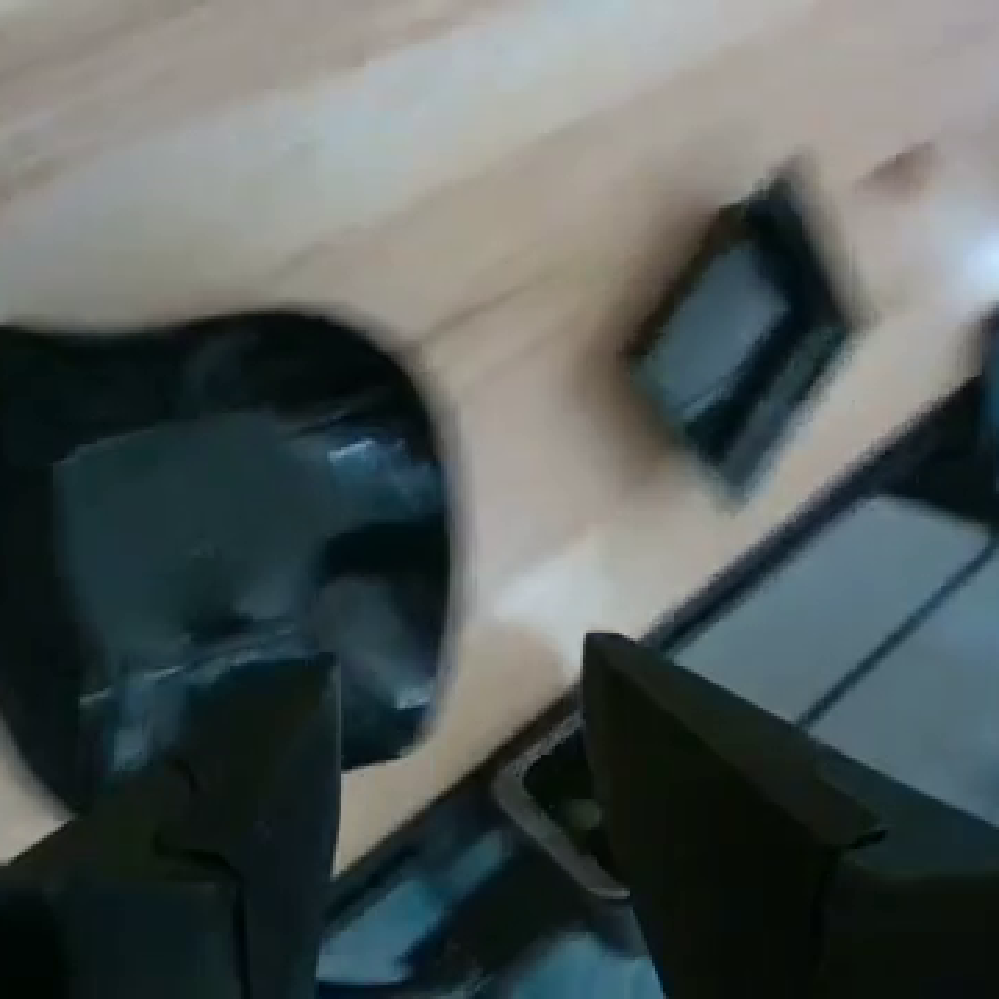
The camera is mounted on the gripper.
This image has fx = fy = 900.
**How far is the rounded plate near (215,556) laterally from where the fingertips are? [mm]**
left by 33

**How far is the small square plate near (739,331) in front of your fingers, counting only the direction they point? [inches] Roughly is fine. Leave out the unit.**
5

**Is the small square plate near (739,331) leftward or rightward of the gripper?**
right

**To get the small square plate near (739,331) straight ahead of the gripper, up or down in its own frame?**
up

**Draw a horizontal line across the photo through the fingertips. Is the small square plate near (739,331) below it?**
no

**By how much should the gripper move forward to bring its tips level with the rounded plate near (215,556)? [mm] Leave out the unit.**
27

